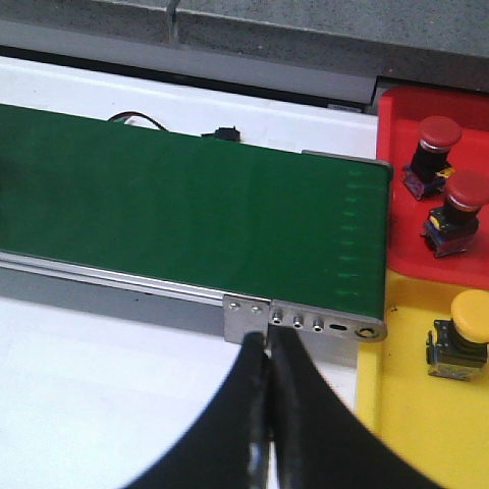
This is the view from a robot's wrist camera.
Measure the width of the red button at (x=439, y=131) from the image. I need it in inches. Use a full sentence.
The real-world width of the red button at (x=439, y=131) is close to 1.4 inches.

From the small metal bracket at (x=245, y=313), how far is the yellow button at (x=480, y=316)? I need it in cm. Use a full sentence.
As the crow flies, the small metal bracket at (x=245, y=313) to the yellow button at (x=480, y=316) is 15.8 centimetres.

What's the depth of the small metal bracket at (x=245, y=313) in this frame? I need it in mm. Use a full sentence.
The estimated depth of the small metal bracket at (x=245, y=313) from the camera is 357 millimetres.

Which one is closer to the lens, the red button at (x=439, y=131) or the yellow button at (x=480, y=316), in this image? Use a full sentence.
Between the yellow button at (x=480, y=316) and the red button at (x=439, y=131), the nearer to the camera turns out to be the yellow button.

